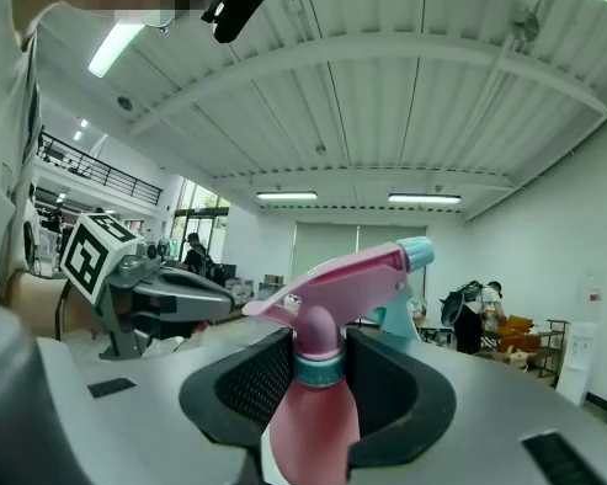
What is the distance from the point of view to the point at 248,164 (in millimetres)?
2958

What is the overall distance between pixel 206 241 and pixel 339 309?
6.802 meters

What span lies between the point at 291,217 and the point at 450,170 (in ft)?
12.425

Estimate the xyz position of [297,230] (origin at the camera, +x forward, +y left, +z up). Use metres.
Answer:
(4.923, 0.167, 0.308)

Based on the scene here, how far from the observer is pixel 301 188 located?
3680mm

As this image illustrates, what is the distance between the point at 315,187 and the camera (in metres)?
3.591

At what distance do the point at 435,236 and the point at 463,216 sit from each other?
0.938 meters

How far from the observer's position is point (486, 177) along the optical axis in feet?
6.327

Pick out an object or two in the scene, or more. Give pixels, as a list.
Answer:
- bottle (312, 415)

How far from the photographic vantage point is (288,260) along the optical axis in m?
4.808

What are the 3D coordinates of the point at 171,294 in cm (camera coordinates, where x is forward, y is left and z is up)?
(15.1, 12.0, -4.7)

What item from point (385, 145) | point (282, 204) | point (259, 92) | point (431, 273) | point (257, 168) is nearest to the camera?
point (259, 92)

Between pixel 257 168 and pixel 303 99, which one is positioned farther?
pixel 257 168

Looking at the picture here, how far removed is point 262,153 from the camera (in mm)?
2639

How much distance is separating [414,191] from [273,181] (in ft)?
8.579

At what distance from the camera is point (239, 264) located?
5.263 meters

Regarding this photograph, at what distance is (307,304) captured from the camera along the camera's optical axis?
0.326 ft

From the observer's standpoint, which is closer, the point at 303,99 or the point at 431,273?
the point at 303,99
